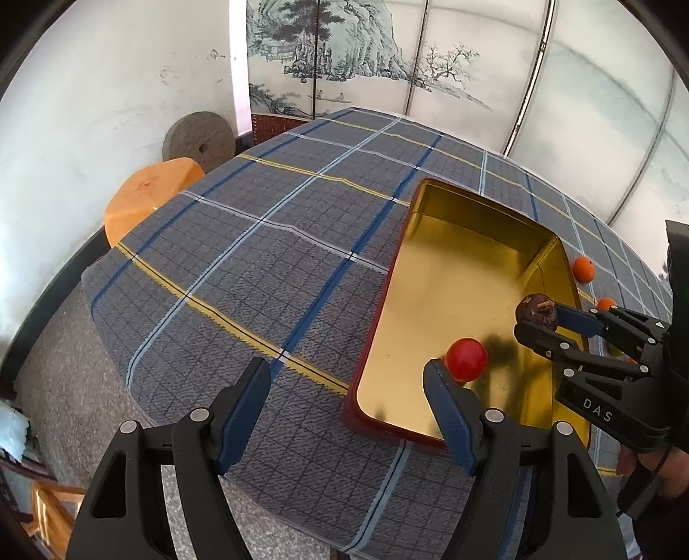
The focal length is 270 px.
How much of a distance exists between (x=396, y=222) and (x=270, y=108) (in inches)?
58.11

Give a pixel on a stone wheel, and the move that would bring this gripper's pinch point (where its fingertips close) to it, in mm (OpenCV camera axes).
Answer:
(198,140), offset (-799, -856, 979)

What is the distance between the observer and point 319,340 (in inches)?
7.36

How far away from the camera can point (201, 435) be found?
0.061 metres

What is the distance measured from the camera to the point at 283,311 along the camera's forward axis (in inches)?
7.81

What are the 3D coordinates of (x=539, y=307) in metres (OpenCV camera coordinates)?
(0.146, 0.012, 0.159)

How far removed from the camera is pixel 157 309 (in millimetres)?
187

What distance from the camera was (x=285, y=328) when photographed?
190 millimetres

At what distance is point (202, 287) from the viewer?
20.4 centimetres

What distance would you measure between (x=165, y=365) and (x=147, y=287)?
3.42 inches

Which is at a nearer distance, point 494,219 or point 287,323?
point 287,323

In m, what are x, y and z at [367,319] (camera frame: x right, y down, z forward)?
(0.017, 0.022, 0.200)

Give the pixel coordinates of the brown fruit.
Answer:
(537, 311)

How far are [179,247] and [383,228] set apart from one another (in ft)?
0.694

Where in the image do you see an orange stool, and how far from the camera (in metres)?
(151, 194), 0.541 metres

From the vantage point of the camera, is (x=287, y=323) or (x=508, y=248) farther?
(x=508, y=248)

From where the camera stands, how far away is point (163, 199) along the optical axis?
0.527 metres

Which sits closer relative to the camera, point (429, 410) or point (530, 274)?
point (429, 410)

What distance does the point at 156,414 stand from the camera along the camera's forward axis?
13.8 cm

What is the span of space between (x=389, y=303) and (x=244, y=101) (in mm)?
1702
